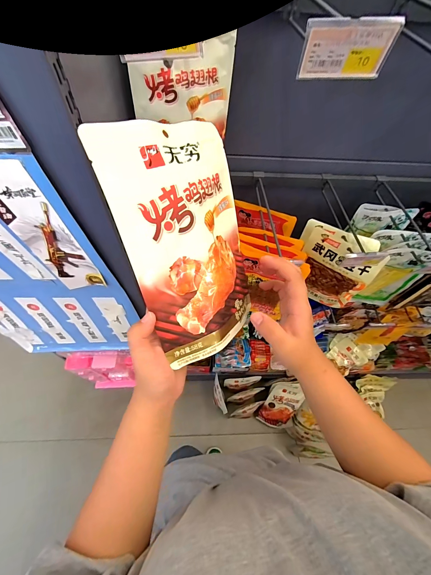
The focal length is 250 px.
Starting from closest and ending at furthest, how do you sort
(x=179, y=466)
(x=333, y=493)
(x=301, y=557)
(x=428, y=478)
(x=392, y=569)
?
(x=392, y=569) → (x=301, y=557) → (x=333, y=493) → (x=428, y=478) → (x=179, y=466)

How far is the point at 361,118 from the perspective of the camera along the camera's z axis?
565 mm

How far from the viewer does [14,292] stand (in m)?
0.543

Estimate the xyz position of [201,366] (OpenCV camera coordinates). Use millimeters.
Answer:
(-61, 351, 1136)

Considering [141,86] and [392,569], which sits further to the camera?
[141,86]

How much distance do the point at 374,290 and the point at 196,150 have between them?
0.659 meters

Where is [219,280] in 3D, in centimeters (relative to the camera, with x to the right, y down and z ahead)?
(0.4, -0.8, 29.4)

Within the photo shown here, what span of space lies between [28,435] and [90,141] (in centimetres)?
149.8

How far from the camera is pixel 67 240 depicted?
39.3cm

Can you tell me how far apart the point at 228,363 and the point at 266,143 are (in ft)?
2.814

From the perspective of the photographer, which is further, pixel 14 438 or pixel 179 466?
pixel 14 438

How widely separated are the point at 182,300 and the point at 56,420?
138.3cm

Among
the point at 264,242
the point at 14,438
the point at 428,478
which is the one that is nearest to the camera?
the point at 428,478

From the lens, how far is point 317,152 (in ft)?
2.047

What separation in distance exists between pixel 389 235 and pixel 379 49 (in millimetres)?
476

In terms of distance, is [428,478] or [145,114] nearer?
[428,478]

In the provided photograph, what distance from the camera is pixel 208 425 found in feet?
3.941

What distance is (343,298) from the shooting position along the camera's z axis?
0.680 meters

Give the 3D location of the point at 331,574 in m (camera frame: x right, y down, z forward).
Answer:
(0.084, 0.209, 0.185)

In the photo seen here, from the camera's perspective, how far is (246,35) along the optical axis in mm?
447

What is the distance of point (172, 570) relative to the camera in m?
0.188

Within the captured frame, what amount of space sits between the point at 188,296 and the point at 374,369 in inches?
49.11

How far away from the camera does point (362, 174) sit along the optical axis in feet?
2.188
